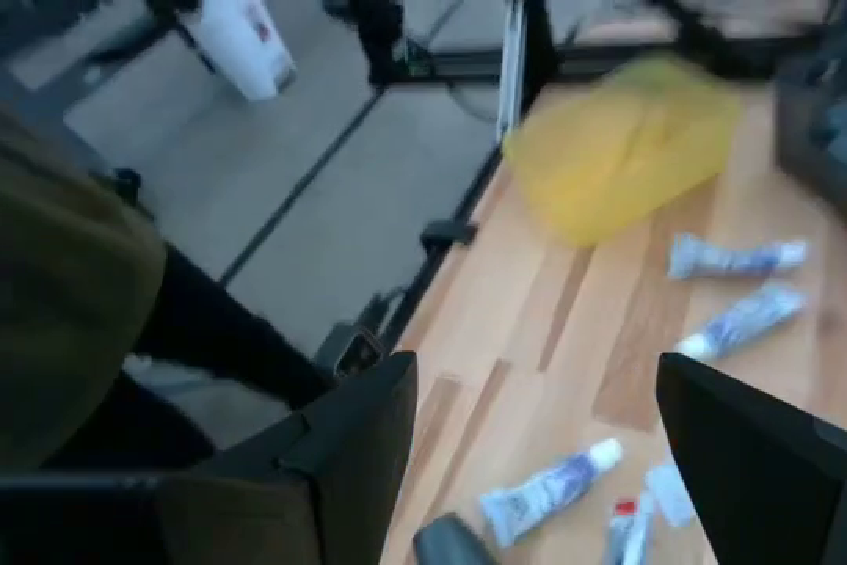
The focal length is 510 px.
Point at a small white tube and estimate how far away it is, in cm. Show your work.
Position in the image: (518, 507)
Edges: (490, 523), (617, 463)
Apparent span = sqrt((617 - 490)^2 + (523 - 463)^2) = 140 px
True span: about 9.5 cm
Depth = focal length * true span / apparent span = 510 * 9.5 / 140 = 34.6 cm
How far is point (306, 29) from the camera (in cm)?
343.5
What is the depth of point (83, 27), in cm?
273.1
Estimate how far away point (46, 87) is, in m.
2.462
